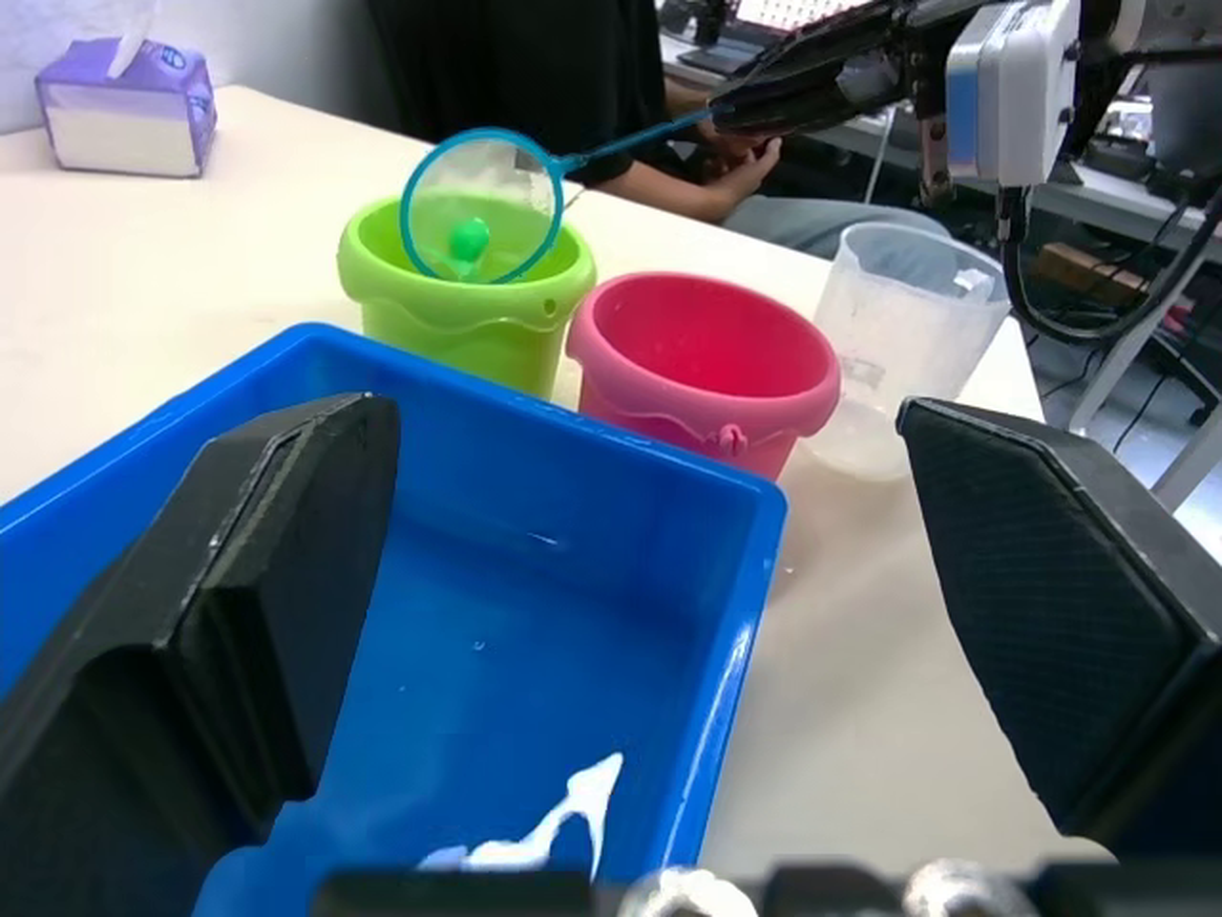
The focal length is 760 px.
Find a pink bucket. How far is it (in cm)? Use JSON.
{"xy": [697, 363], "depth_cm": 37.4}
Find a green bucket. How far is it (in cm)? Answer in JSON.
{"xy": [499, 333], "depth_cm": 32.5}
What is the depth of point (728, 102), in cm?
31.8
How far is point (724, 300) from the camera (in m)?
0.37
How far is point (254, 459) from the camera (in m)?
0.07
